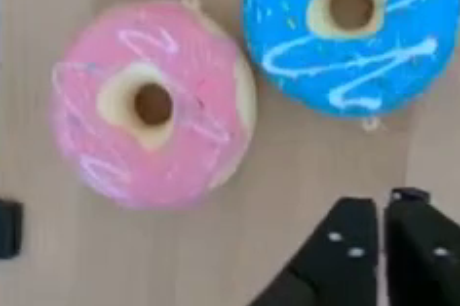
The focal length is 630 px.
**If the image were rotated by four quarter turns, would the blue-iced donut located at (355, 59) sit on the right or left?**
Right.

**A crop window is centered on the pink-iced donut located at (154, 98). To re-center it on the blue-iced donut located at (355, 59), which way should it slide, left or right?**
Right.

